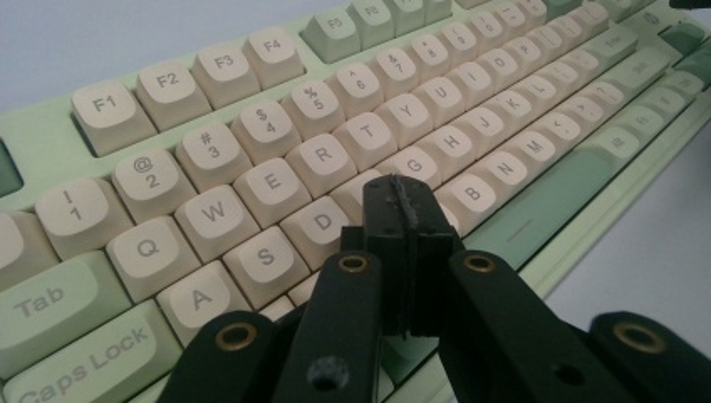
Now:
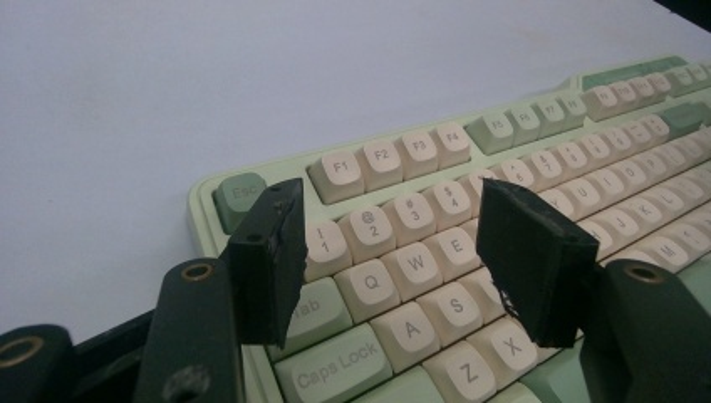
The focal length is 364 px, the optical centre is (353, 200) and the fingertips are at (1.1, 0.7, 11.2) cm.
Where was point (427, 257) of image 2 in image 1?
[231, 202]
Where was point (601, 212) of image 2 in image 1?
[464, 114]
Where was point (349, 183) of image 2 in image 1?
[120, 124]
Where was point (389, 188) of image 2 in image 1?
[192, 122]
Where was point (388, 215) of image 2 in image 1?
[176, 157]
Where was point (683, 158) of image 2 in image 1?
[560, 40]
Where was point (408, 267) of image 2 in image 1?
[202, 220]
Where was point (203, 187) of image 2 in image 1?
out of view
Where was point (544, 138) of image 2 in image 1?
[403, 34]
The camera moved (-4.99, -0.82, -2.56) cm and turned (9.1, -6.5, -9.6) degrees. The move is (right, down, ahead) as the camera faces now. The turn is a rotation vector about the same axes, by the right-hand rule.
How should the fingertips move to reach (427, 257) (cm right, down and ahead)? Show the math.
Match in image 1: (231, 202)
Lens distortion: small
Corrected for the turn = (231, 202) rotated by (-9.1, 6.5, 9.6) degrees = (271, 242)
Disparity in x = 271 - 427 = -156 px
Pixels from centre = 271 - 353 = -82 px
Depth = (focal length × move right - pixels from centre × move ahead) / disparity = (364 × (-4.99) - (-82) × (-2.56)) / (-156) = (-1816.36 - 209.92) / (-156) = -2026.28 / (-156) = 13.0 cm
Right of the camera = (x - centre x) × depth / focal length = (427 - 353) × 13.0 / 364 = 2.6 cm
Down from the camera = (y - centre y) × depth / focal length = (257 - 200) × 13.0 / 364 = 2.0 cm
From the fingertips = (right, down, depth) - fingertips = (2.6, 2.0, 13.0) - (1.1, 0.7, 11.2) = (1.5, 1.3, 1.8) cm
Between the fingers? no
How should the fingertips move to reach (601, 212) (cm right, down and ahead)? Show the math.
Match in image 1: (464, 114)
Lens distortion: small
Corrected for the turn = (464, 114) rotated by (-9.1, 6.5, 9.6) degrees = (516, 194)
Disparity in x = 516 - 601 = -85 px
Pixels from centre = 516 - 353 = 163 px
Depth = (focal length × move right - pixels from centre × move ahead) / disparity = (364 × (-4.99) - 163 × (-2.56)) / (-85) = (-1816.36 - (-417.28)) / (-85) = -1399.08 / (-85) = 16.5 cm
Right of the camera = (x - centre x) × depth / focal length = (601 - 353) × 16.5 / 364 = 11.2 cm
Down from the camera = (y - centre y) × depth / focal length = (212 - 200) × 16.5 / 364 = 0.5 cm
From the fingertips = (right, down, depth) - fingertips = (11.2, 0.5, 16.5) - (1.1, 0.7, 11.2) = (10.1, -0.2, 5.3) cm
Between the fingers? no
